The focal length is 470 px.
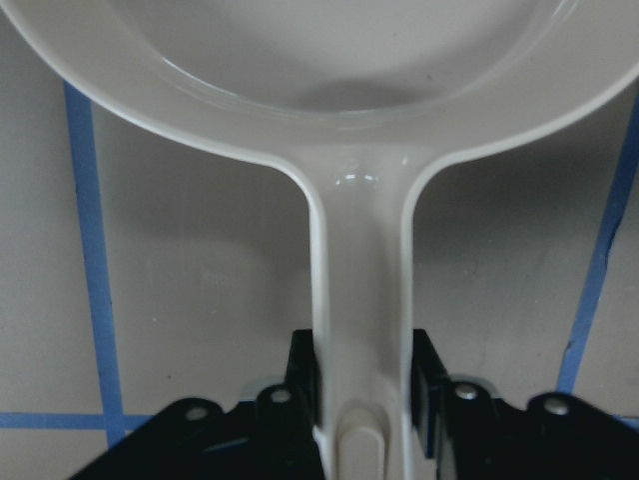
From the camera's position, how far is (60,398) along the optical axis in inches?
9.18

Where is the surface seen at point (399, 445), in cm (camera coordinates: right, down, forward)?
(2.3, 6.6, 15.0)

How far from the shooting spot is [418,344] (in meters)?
0.141

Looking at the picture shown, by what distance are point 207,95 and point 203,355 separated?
125mm

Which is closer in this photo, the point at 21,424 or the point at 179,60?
the point at 179,60

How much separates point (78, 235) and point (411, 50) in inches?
6.36

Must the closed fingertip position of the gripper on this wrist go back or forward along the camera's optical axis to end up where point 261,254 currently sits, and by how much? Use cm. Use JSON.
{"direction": "forward", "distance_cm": 5.6}

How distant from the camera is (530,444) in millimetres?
98

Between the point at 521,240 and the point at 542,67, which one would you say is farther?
the point at 521,240

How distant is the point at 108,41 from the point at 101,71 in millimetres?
19

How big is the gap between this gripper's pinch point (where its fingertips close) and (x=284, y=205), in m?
0.079

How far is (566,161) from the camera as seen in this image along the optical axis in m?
0.210

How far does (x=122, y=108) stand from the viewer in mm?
134

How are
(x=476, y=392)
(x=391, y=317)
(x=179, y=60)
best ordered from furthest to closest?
1. (x=179, y=60)
2. (x=391, y=317)
3. (x=476, y=392)

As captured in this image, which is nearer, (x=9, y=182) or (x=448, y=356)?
(x=9, y=182)

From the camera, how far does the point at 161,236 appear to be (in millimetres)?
209

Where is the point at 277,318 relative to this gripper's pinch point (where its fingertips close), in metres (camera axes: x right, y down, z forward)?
(-0.036, 0.000, 0.067)

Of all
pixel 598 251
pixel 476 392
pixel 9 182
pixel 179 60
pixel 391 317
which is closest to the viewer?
pixel 476 392

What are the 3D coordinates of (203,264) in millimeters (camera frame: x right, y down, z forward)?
(-57, 12, 215)

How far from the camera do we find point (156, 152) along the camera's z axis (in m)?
0.198

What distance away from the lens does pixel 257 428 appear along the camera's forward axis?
0.097 meters

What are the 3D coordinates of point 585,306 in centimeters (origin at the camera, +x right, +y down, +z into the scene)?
(13.0, 3.4, 23.5)

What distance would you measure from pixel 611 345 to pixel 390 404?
0.158 m

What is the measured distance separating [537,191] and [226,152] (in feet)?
0.480

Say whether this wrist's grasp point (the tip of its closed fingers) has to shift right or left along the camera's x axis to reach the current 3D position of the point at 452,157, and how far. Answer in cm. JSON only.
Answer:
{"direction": "right", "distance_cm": 2.4}

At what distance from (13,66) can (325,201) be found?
0.141 meters

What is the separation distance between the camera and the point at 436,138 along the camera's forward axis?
145 mm
